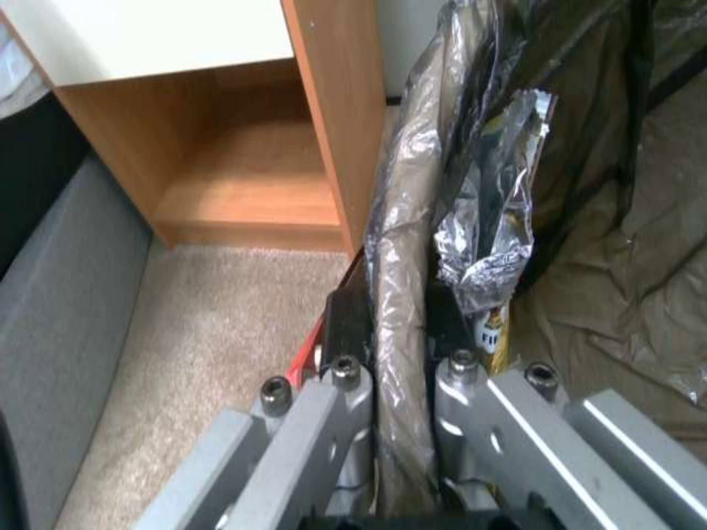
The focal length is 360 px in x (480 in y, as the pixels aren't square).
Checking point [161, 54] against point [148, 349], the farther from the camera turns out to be point [148, 349].
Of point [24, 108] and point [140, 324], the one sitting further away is point [140, 324].
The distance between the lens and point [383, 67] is 754 millimetres.
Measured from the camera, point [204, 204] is 710 millimetres away.
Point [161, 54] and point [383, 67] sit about 457 millimetres from each other.
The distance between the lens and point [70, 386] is 556 millimetres.
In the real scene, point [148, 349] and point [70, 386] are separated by 125 millimetres, point to point.
